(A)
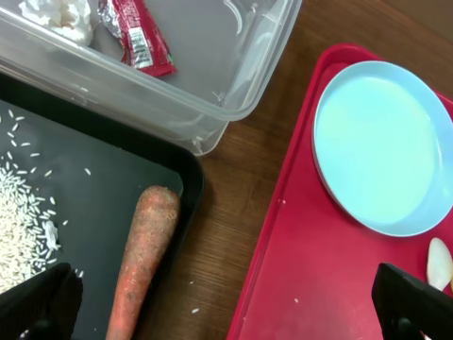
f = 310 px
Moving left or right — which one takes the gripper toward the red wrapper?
left
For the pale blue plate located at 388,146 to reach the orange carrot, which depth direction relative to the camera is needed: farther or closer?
closer
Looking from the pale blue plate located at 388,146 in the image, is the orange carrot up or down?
down
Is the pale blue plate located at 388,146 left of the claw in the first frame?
no
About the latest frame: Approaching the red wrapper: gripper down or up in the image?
up
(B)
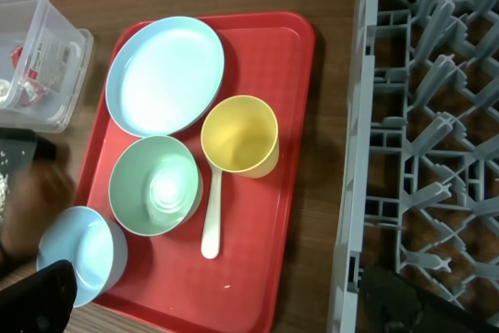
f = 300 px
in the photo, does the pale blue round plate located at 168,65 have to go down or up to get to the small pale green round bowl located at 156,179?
down
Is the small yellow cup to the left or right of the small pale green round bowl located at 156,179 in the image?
right
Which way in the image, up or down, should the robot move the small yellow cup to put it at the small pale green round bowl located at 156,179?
down
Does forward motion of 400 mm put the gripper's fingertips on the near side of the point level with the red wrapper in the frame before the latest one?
no
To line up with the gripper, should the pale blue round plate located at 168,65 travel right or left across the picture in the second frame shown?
right
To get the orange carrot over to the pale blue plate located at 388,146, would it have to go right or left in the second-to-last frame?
right
